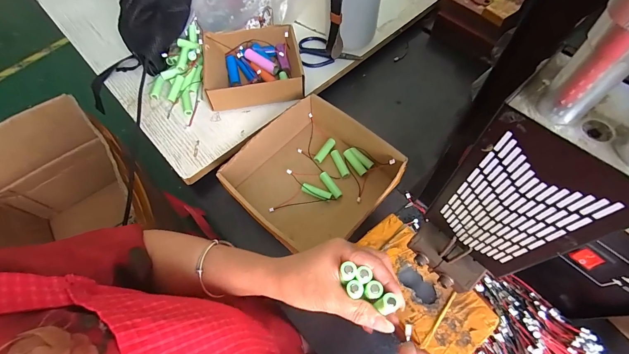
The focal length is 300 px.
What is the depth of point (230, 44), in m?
0.51
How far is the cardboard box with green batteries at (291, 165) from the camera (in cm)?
47.2
